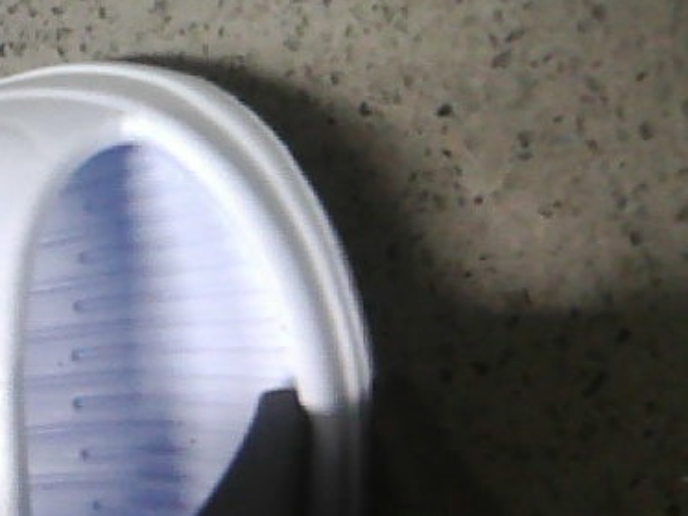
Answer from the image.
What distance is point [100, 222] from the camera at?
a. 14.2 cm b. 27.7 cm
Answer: a. 14.2 cm
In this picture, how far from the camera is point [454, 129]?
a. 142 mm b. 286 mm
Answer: a. 142 mm
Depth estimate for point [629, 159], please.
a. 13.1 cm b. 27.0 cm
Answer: a. 13.1 cm
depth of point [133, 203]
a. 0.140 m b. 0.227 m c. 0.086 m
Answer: a. 0.140 m
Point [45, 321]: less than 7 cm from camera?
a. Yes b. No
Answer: b. No
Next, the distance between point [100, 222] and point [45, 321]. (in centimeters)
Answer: 2.0 cm
